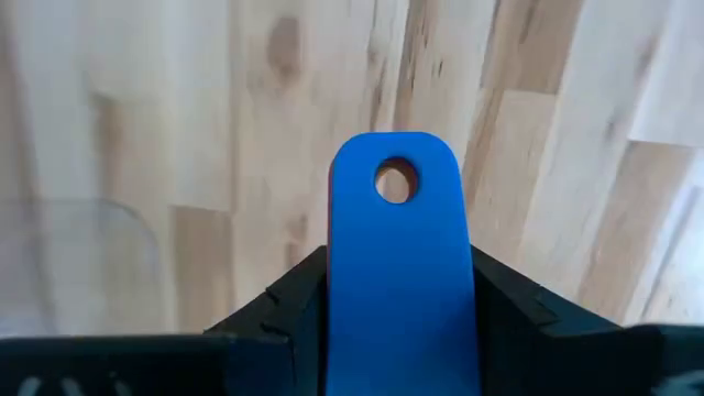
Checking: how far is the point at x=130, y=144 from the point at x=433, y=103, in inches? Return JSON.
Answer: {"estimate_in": 7.3}
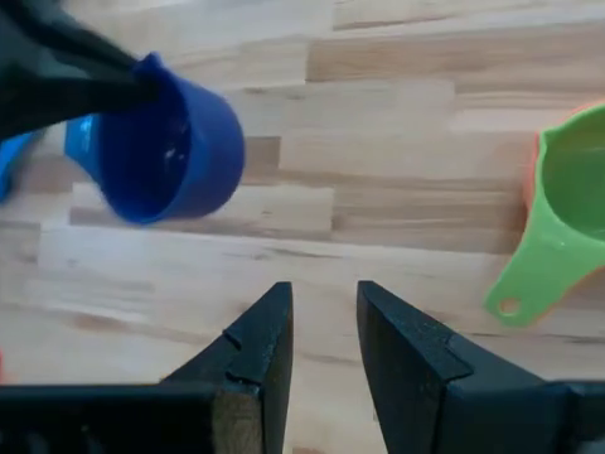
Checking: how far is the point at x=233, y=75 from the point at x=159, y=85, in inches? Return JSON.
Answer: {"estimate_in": 7.1}
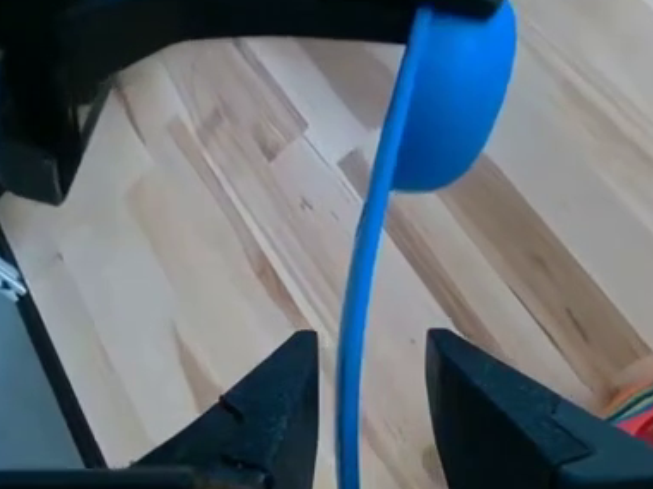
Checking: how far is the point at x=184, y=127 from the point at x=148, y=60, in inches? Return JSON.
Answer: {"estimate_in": 3.3}
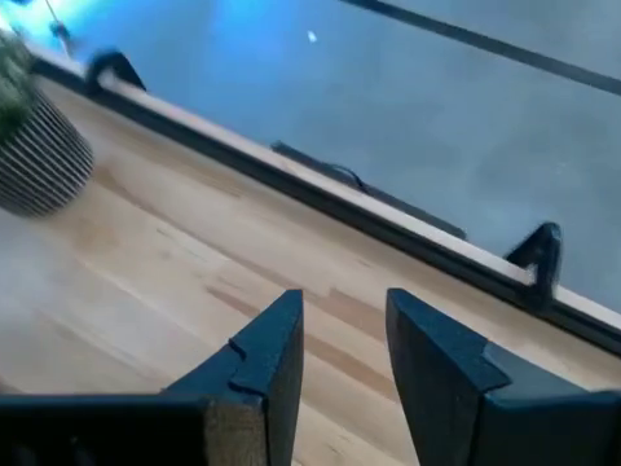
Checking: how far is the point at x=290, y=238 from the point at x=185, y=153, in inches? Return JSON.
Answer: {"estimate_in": 7.1}
